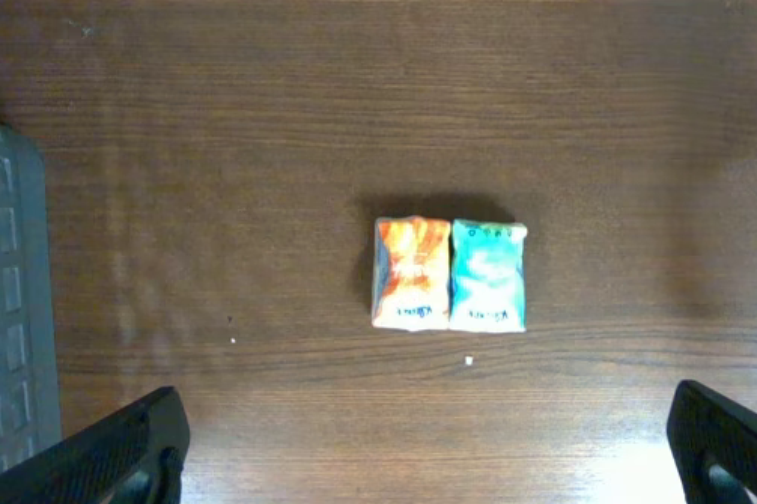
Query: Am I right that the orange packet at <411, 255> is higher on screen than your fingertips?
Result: yes
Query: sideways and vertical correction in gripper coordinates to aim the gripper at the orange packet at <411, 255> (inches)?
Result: 0.5 to the left / 3.2 down
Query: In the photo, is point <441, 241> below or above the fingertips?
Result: above
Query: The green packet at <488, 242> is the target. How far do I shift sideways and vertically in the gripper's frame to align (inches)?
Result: 1.5 to the right / 2.9 down
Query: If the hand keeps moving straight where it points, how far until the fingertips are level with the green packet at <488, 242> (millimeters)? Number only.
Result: 220
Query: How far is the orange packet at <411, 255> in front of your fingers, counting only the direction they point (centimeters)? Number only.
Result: 21.8
